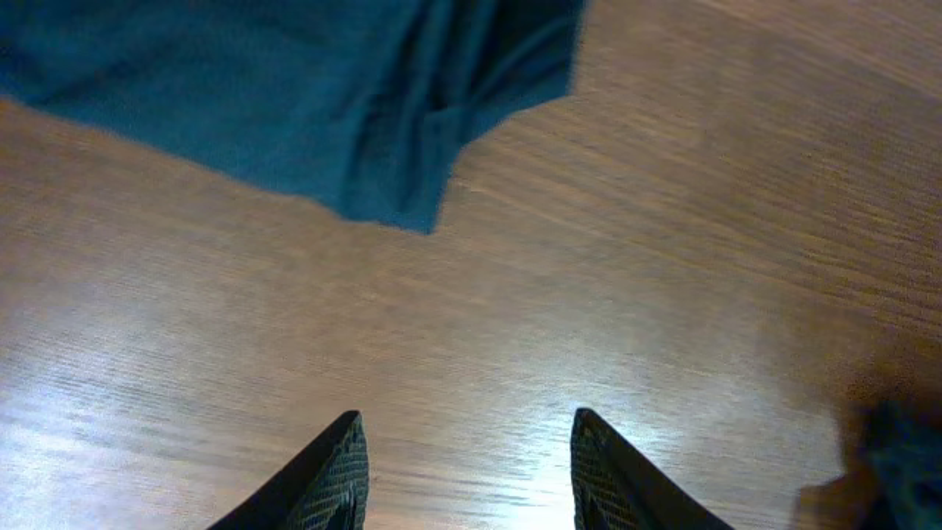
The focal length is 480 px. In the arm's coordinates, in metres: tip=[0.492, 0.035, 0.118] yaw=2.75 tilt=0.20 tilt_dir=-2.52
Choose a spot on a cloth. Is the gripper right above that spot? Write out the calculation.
Cloth: at (321, 96)
Spot straight below the gripper: (441, 261)
Error right in the image ≈ -0.039 m
Error up in the image ≈ 0.067 m
Image right, in the arm's axes = (cos(yaw), sin(yaw)) = (cos(2.75), sin(2.75)) = (-0.924, 0.382)
Image up, in the arm's axes = (-sin(yaw), cos(yaw)) = (-0.382, -0.924)
Move = error right × image right + error up × image up = -0.039 × (-0.924, 0.382) + 0.067 × (-0.382, -0.924) = (0.010, -0.077) m
Target = tip + move = (0.492, 0.035) + (0.010, -0.077) = (0.502, -0.042) m
Length of the move = √(0.010² + (-0.077)²) = 0.078 m
Lined up (within 0.02 m)? 0.078 ≥ 0.02, so no
